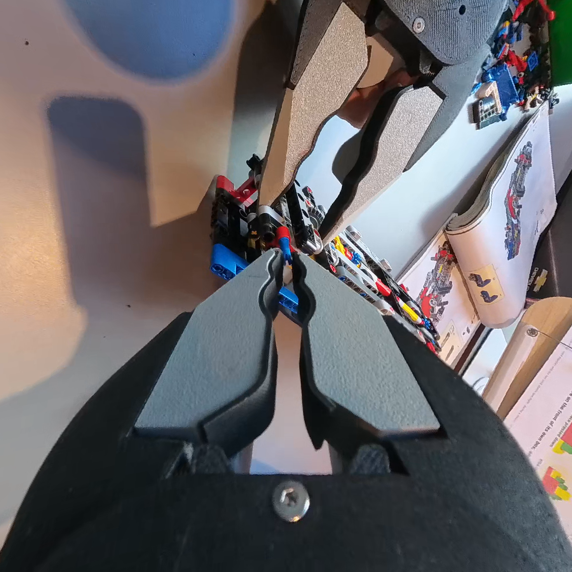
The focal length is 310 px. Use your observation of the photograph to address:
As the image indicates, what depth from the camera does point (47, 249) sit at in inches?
7.18

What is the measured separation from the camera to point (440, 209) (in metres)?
0.373

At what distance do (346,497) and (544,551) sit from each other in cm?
3.1

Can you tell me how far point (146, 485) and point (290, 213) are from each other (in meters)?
0.152

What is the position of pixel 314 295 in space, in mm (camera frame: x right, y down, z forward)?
(10, 3, 104)

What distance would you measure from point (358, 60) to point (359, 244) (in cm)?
13.4

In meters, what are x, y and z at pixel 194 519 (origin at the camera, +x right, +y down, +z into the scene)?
(-0.014, 0.035, 0.048)

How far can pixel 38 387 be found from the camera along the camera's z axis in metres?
0.194

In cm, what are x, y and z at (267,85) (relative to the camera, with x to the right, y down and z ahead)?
(-1.4, -14.8, 23.0)

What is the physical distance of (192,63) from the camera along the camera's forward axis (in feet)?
0.661

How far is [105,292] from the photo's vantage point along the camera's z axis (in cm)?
20.3

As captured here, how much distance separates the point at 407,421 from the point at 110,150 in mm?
210

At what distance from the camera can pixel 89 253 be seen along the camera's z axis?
0.194 meters

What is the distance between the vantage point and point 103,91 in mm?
181

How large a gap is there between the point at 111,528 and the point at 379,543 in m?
0.039

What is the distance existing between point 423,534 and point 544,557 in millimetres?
19

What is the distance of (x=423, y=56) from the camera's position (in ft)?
0.505

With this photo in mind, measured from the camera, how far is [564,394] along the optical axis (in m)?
0.390
